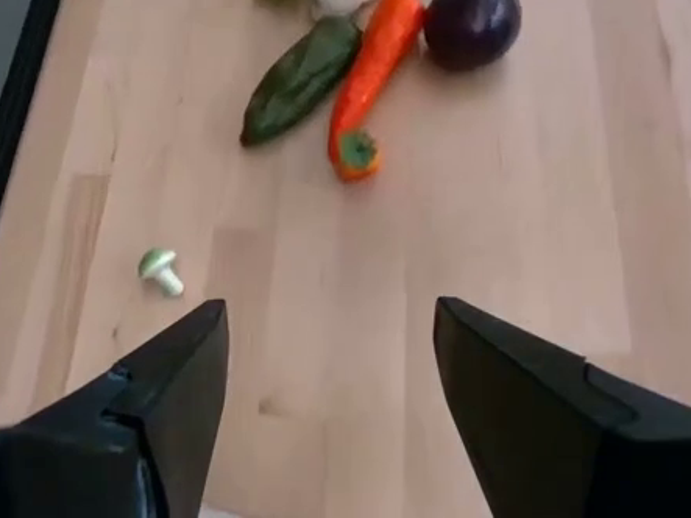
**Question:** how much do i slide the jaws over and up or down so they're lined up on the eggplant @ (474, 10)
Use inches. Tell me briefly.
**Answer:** Adjust 5.1 inches right and 3.2 inches up.

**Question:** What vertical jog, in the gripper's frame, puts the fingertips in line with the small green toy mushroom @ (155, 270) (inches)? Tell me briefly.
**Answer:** The gripper should go 3.6 inches down.

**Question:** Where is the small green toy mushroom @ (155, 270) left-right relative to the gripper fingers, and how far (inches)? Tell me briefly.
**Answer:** Close to 3.9 inches left.

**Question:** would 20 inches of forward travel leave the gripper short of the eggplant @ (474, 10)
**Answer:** no

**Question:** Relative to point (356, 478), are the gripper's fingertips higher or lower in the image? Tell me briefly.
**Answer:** In the image, the gripper's fingertips appear higher than point (356, 478).

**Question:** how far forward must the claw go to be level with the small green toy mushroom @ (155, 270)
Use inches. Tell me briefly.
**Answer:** Still 9.2 inches.

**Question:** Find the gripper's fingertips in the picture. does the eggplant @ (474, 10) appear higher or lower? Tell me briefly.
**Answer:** The eggplant @ (474, 10) is higher in the picture.

